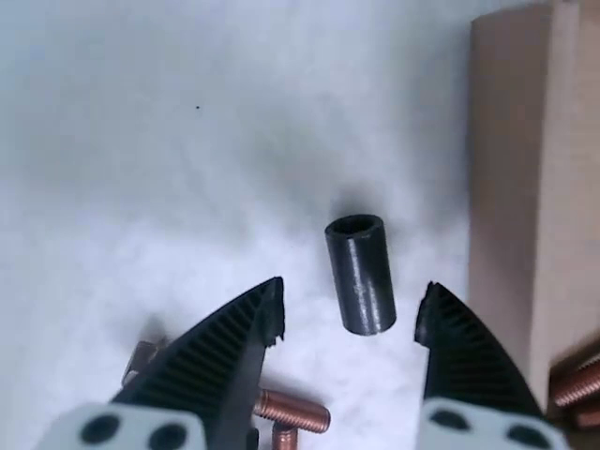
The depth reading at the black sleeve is 5 in.
